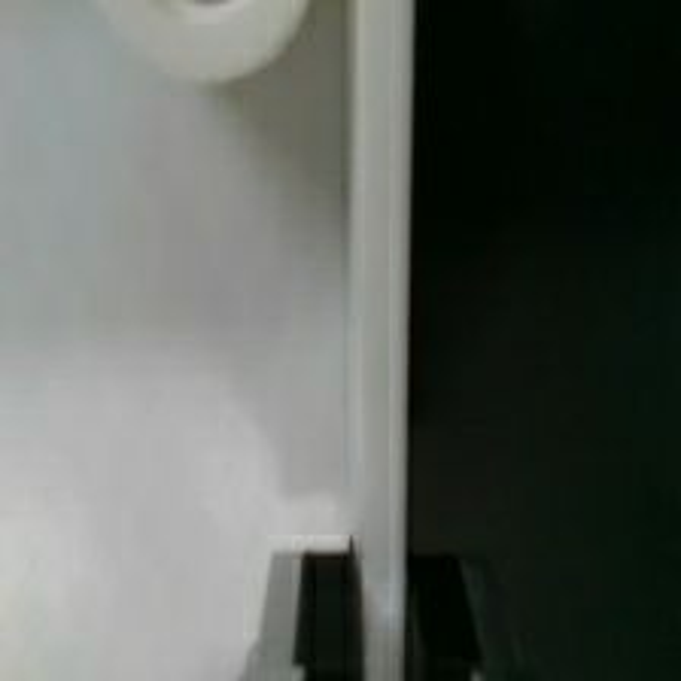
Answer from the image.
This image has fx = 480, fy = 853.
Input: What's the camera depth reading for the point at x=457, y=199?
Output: 94 mm.
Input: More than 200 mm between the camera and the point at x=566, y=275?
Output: No.
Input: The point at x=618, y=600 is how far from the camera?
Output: 114 mm.
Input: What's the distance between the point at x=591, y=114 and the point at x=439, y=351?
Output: 39 mm.
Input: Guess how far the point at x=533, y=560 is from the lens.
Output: 110 mm.
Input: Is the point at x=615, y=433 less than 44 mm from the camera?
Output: No.
